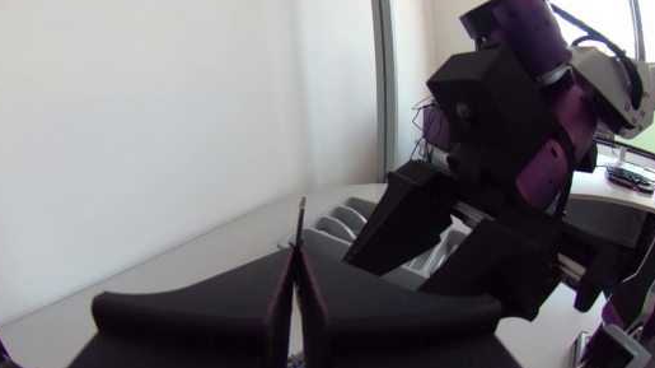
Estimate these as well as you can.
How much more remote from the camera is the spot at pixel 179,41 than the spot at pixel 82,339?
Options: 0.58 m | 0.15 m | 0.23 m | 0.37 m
0.23 m
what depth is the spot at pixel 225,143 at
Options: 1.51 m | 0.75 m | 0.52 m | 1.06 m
0.75 m
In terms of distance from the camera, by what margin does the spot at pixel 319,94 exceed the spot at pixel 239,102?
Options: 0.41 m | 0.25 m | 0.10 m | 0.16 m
0.25 m
